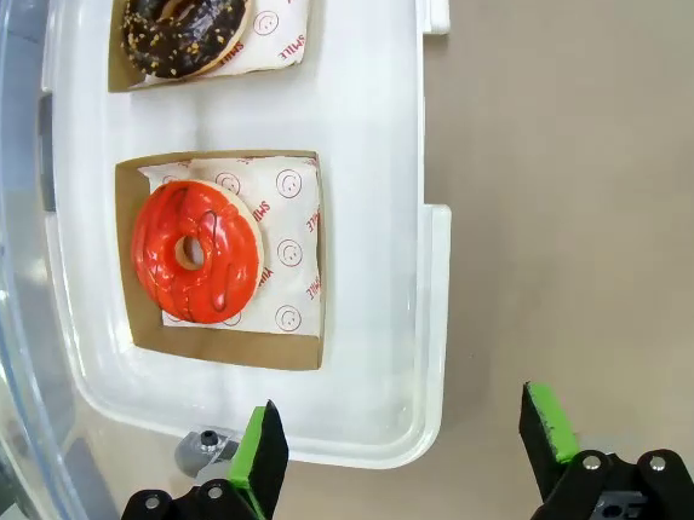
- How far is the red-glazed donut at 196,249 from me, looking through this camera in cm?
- 26.8 cm
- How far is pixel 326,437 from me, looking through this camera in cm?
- 29.1 cm
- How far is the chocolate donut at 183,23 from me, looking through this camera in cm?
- 23.4 cm
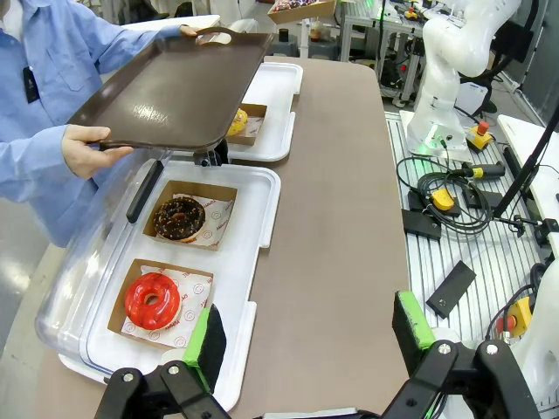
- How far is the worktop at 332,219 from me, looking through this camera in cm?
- 58.1 cm
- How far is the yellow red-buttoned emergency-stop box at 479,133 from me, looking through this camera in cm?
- 90.9 cm
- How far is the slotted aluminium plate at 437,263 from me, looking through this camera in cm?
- 68.9 cm
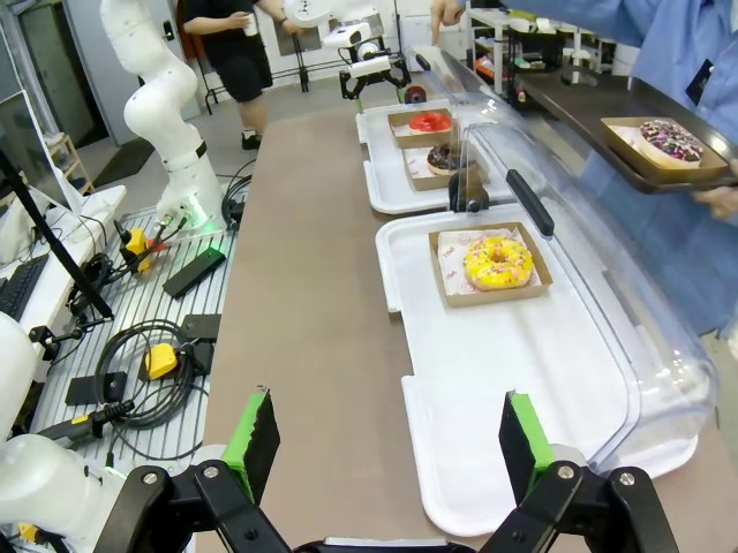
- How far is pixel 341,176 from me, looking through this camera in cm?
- 80.9 cm
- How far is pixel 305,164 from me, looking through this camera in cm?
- 87.0 cm
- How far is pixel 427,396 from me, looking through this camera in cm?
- 44.1 cm
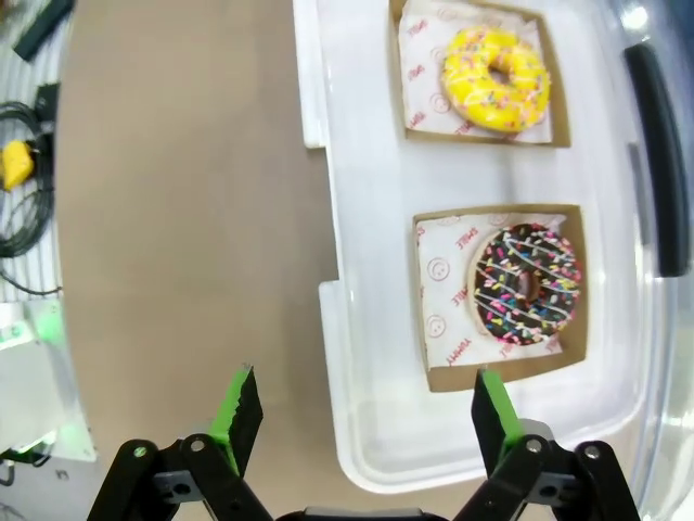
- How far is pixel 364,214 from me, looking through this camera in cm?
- 29.5 cm
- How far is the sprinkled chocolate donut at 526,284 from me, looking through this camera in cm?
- 26.9 cm
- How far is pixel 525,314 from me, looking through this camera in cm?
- 26.9 cm
